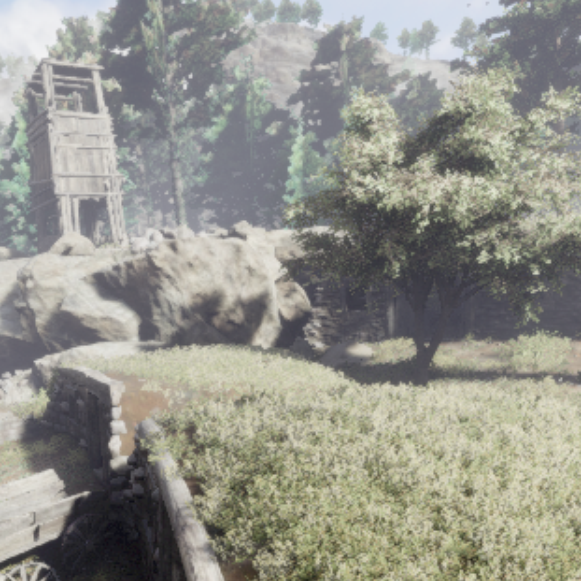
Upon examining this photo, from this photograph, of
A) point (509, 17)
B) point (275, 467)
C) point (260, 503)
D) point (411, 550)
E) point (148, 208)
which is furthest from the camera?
point (148, 208)

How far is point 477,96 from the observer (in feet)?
48.9

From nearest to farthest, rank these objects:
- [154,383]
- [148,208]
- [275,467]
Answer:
[275,467]
[154,383]
[148,208]

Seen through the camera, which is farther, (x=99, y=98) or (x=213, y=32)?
(x=213, y=32)

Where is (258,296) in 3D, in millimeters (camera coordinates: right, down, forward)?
(-1310, 316, 23030)

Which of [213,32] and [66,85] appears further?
[213,32]

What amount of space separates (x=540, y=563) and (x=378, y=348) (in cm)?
1671

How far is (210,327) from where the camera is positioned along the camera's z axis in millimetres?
21142

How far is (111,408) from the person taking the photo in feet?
40.1

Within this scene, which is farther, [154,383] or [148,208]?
[148,208]

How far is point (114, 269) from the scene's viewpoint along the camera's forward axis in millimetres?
20950

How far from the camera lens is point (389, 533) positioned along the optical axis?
5.28 meters

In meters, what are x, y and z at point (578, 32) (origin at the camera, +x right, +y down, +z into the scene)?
(12.23, -10.91, 32.33)

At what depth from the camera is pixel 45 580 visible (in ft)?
29.4

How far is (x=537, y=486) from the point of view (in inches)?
236

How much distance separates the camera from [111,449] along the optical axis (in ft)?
36.9

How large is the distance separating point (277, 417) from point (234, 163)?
35.4 metres

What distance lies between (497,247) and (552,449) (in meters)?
8.21

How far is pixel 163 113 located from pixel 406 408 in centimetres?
2850

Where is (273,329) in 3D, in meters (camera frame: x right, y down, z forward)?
(-0.76, 1.63, 23.76)

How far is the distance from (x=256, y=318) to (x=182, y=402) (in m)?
10.7

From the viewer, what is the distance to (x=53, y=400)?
16.5 meters

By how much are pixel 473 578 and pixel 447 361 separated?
46.2ft
